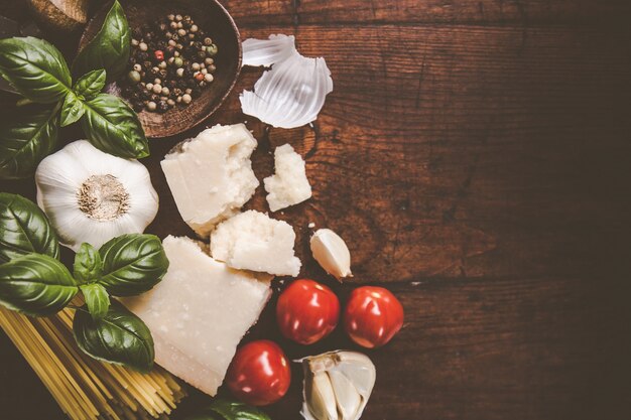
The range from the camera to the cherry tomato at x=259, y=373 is 41.8 cm.
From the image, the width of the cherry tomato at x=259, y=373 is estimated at 2.9 cm.
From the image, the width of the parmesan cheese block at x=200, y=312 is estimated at 6.0 cm.
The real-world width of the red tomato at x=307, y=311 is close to 2.8 cm.
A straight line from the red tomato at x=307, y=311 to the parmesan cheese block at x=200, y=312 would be 4.9 cm long.
